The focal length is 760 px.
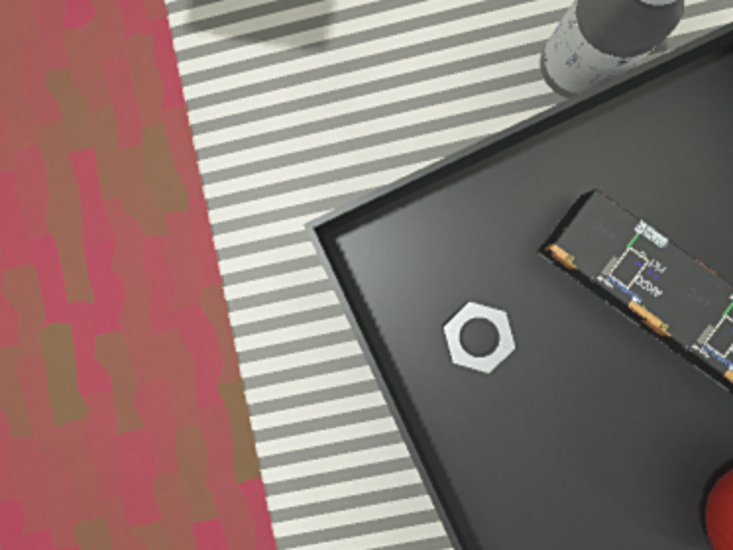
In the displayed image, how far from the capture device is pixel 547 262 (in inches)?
19.48

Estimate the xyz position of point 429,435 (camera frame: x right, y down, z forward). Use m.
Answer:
(0.039, 0.102, 0.496)

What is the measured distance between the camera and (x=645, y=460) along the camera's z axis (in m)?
0.493

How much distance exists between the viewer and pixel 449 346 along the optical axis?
476 millimetres

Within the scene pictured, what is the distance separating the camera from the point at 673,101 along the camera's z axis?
19.44 inches

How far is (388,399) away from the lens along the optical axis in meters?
0.424

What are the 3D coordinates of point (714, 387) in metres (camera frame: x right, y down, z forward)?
(0.213, 0.069, 0.492)

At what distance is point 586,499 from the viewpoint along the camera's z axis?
0.493m

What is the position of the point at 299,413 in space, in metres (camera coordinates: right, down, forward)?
(-0.045, 0.090, 0.501)

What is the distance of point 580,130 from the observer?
49.5 cm

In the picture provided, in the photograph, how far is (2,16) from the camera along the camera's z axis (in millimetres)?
1227

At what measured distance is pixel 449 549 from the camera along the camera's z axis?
49.8 centimetres
